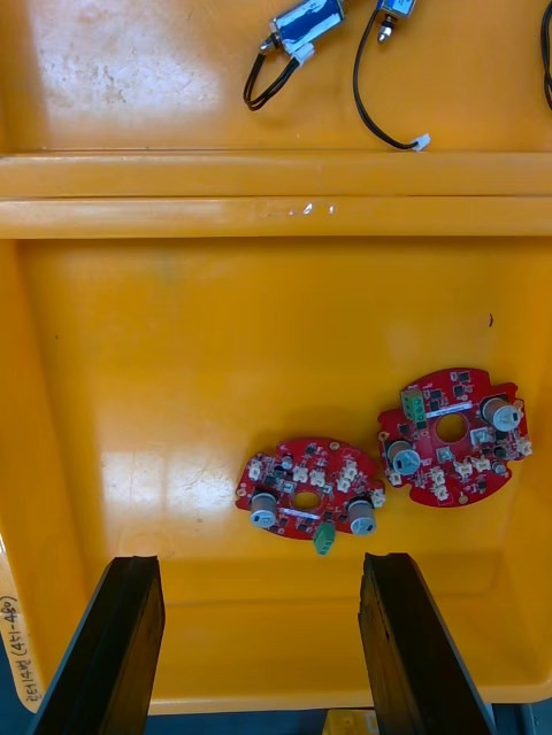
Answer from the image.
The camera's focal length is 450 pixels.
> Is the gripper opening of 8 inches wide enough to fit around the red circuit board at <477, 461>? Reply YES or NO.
YES
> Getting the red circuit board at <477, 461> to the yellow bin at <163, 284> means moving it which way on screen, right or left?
left
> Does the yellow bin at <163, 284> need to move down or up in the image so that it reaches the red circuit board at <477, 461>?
down
